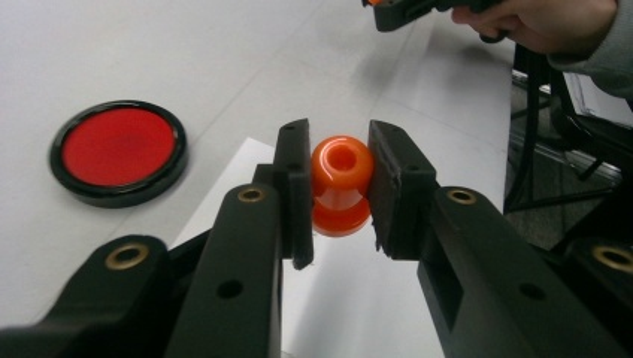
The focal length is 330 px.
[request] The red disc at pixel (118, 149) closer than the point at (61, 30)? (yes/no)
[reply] Yes
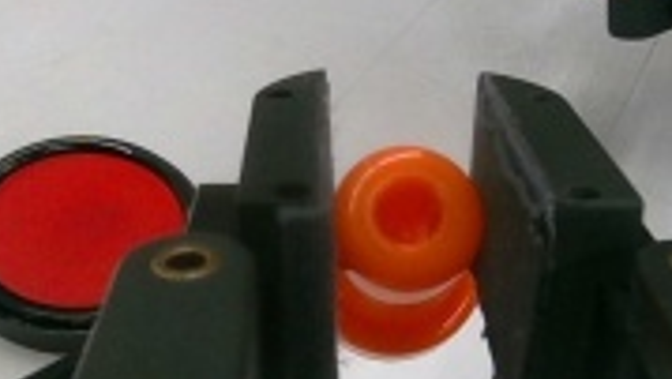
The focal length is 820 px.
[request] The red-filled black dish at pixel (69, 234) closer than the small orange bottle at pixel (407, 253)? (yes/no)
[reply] No
